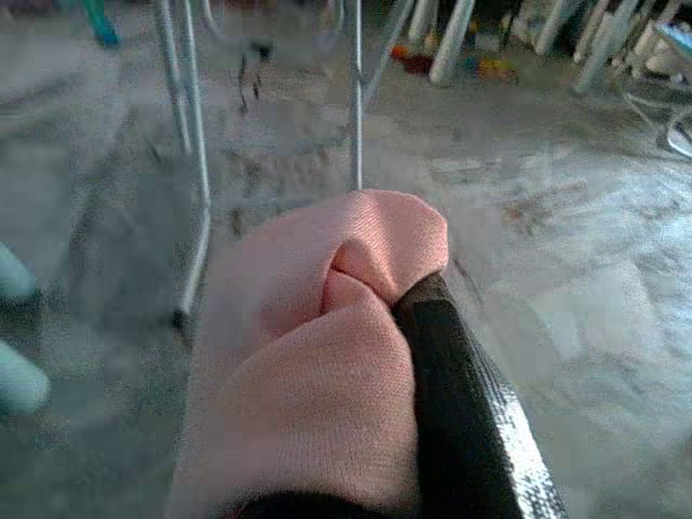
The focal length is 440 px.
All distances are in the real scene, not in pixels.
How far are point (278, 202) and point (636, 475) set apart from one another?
92.8 centimetres

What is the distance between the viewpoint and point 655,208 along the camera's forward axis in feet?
4.338

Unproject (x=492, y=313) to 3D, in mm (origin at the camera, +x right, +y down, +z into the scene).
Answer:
(323, 132, 967)

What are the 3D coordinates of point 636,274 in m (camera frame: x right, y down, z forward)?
(0.745, 0.053, 1.118)

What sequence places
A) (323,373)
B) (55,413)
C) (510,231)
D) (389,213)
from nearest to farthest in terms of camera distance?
(323,373) < (389,213) < (55,413) < (510,231)

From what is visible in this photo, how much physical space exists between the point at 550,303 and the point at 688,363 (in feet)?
1.007

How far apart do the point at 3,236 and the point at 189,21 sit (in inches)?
24.58

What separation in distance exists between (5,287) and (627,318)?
131.0 cm

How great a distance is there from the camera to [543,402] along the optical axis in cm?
84.1

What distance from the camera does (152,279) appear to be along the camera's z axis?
2.976 feet

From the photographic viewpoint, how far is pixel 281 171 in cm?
119.4

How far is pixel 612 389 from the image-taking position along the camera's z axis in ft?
2.890

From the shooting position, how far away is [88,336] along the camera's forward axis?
81.6 cm

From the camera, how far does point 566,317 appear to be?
3.241ft

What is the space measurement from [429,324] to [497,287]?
1.015 meters

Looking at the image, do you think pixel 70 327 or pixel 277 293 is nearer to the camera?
pixel 277 293

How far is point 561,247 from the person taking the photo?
1.147m

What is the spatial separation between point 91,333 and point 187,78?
508 millimetres

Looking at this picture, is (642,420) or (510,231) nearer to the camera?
(642,420)

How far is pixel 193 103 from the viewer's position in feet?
2.608

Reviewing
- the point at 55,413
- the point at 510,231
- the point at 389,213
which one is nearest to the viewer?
the point at 389,213

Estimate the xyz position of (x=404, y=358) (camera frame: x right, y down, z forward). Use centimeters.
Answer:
(0.8, 1.5, 6.1)

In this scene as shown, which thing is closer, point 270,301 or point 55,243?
point 270,301
